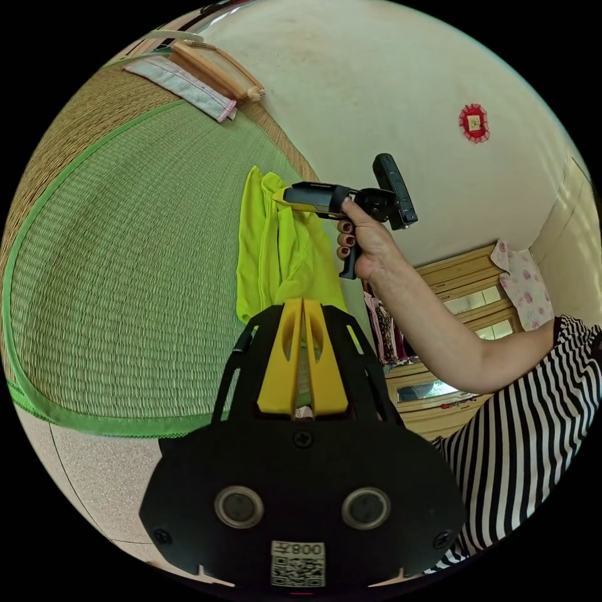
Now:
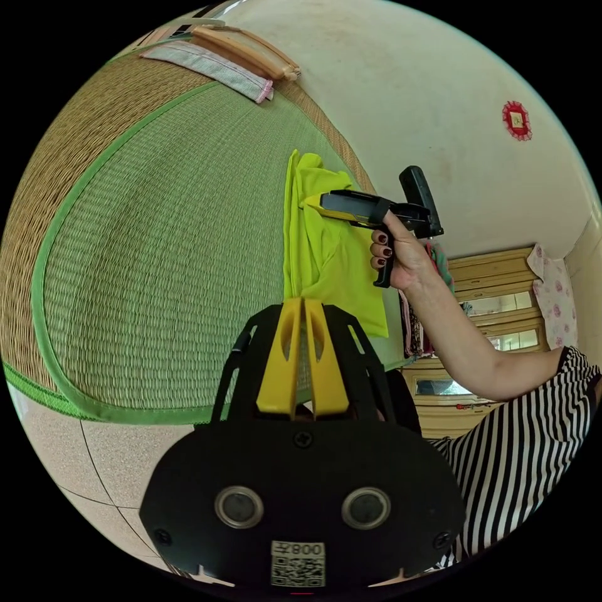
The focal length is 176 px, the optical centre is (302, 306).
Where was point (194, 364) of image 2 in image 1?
[138, 370]
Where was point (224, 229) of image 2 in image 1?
[174, 236]
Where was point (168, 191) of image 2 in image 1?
[124, 199]
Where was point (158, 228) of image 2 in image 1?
[111, 232]
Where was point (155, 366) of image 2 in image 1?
[99, 369]
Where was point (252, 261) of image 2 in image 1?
[201, 268]
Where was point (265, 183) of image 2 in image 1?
[219, 195]
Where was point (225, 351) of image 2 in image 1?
[171, 358]
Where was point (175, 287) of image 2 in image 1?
[122, 289]
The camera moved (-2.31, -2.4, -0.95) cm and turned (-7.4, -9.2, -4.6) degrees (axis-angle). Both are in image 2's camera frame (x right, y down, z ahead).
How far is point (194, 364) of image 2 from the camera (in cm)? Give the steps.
In image 1: (138, 370)
Lens distortion: too large to triangulate
Depth by eye ≈ 13.5 cm
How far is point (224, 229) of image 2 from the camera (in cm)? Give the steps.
In image 1: (174, 236)
Lens distortion: too large to triangulate
Depth by eye ≈ 17.8 cm
